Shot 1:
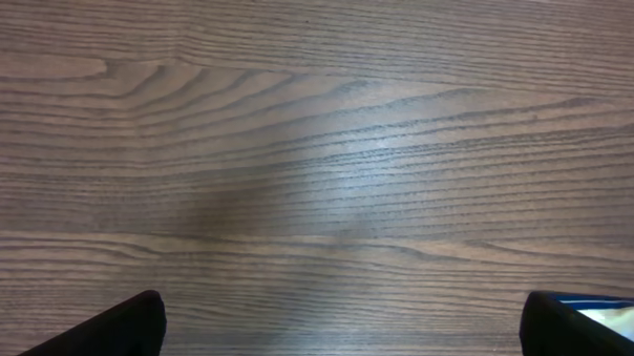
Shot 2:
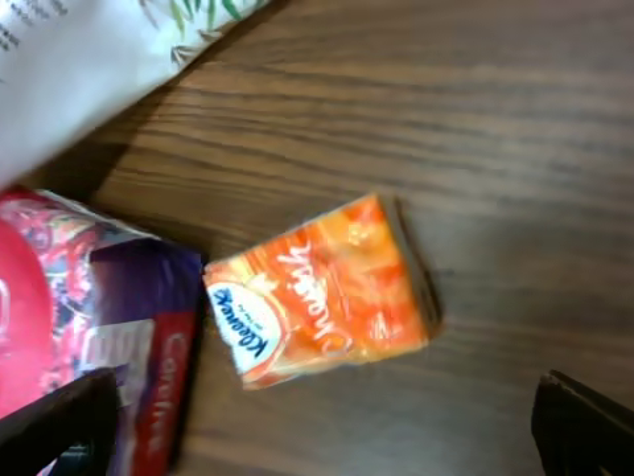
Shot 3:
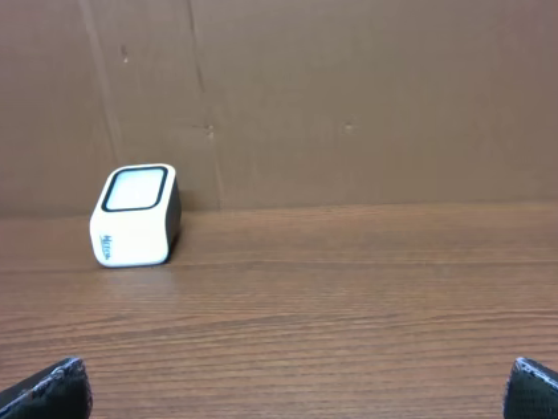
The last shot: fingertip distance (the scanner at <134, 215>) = 0.45 meters
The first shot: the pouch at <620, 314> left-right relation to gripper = right
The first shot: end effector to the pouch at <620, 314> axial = 0.14 meters
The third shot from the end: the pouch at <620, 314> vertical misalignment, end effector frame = 0.15 meters down
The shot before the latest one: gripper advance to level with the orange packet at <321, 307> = 0.05 meters
